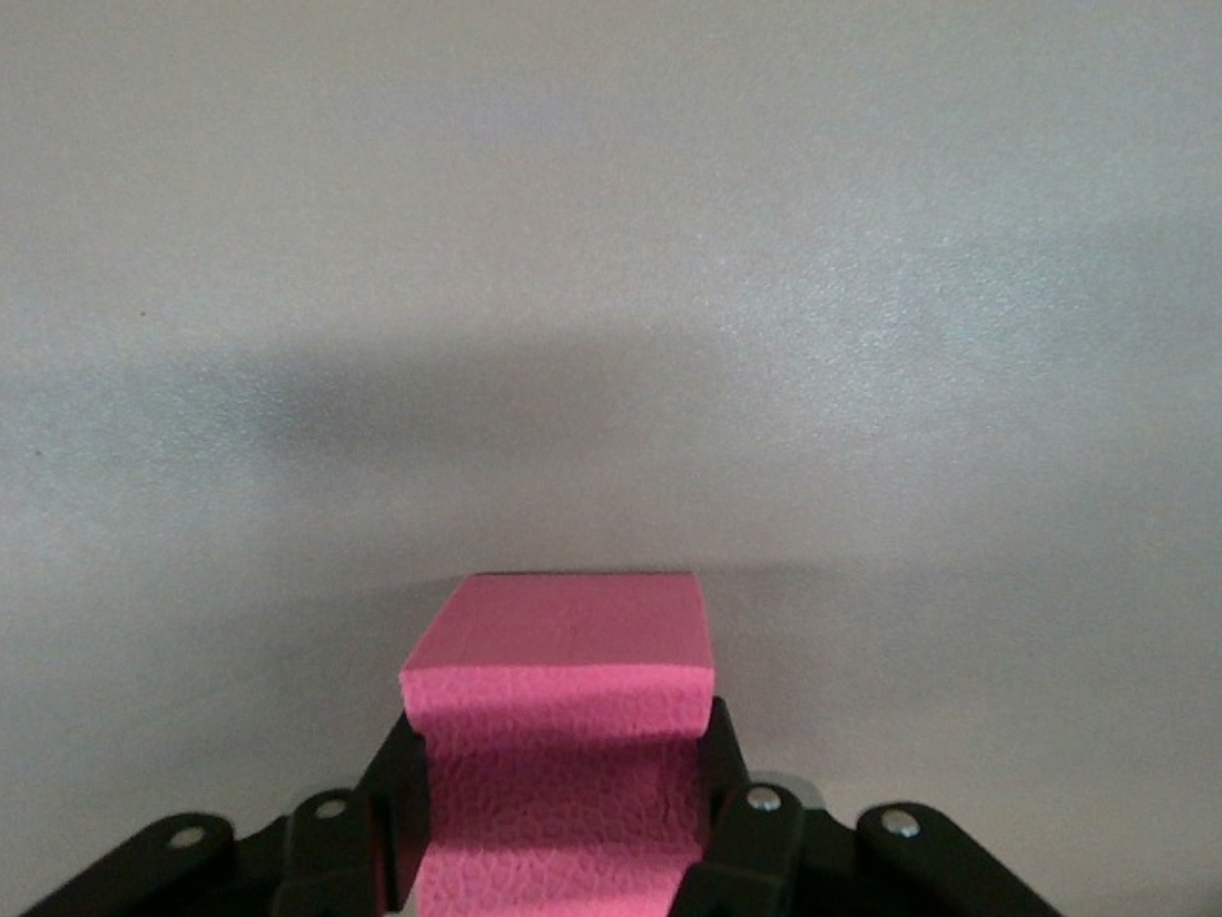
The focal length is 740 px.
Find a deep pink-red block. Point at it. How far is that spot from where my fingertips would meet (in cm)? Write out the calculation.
Where the fingertips would meet: at (566, 730), depth ≈ 16.4 cm
Deep pink-red block: at (558, 692), depth ≈ 14.0 cm
Ahead = object depth − fingertip depth = 14.0 − 16.4 = -2.4 cm
Right of the fingertips ≈ 0.0 cm
Down from the fingertips ≈ -1.6 cm
Total distance = √(ahead² + right² + down²) = √((-2.4)² + 0.0² + (-1.6)²) = 2.9 cm
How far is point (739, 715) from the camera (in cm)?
19.8
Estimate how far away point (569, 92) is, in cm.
17.9
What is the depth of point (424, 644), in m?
0.150
